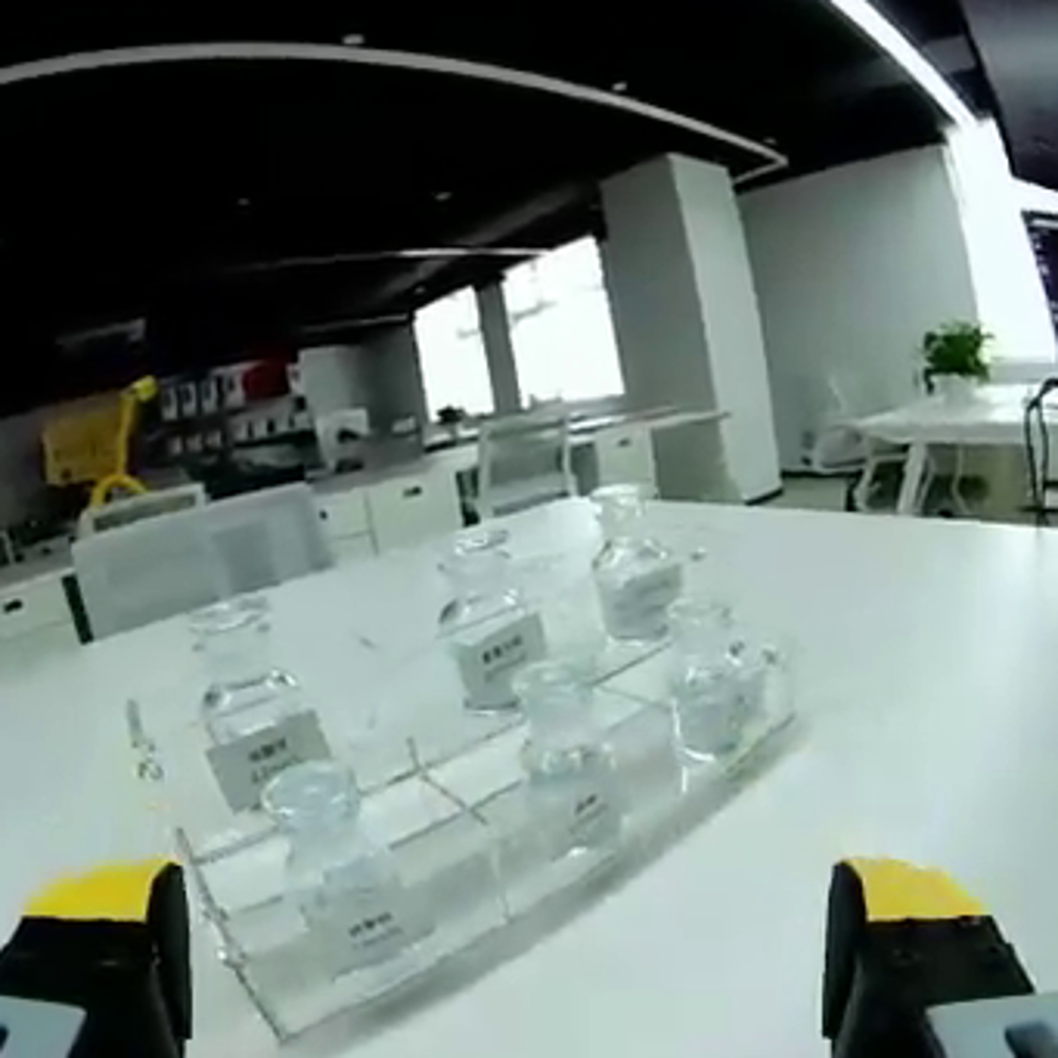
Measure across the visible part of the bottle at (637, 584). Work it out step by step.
Actual span ≈ 9.2 cm
Edges: (637, 485), (637, 640)
Span in pixels = 640 − 485 = 155 px
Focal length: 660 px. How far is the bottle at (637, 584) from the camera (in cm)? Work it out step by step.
Depth = focal length × actual span / span in pixels = 660 × 9.2 / 155 = 39.2 cm
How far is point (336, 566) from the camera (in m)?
1.09
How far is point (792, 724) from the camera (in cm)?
37.4
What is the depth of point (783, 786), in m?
0.32
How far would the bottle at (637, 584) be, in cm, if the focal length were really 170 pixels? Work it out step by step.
Depth = focal length × actual span / span in pixels = 170 × 9.2 / 155 = 10.1 cm
